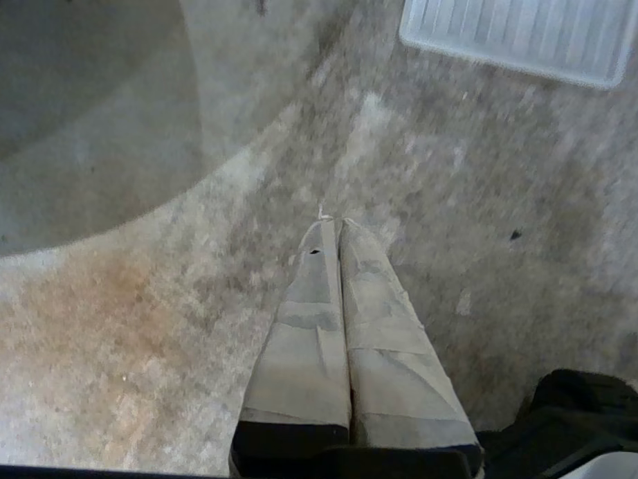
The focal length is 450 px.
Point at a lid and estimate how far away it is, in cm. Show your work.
Position in the image: (518, 31)
Edges: (406, 44), (632, 44)
Apparent size = 632 - 406 = 226 px
True size ≈ 27.4 cm
Distance from the camera = focal length × true size / apparent size = 450 × 27.4 / 226 = 54.6 cm
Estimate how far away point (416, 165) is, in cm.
54.9
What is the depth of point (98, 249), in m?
0.558
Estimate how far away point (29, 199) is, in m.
0.555
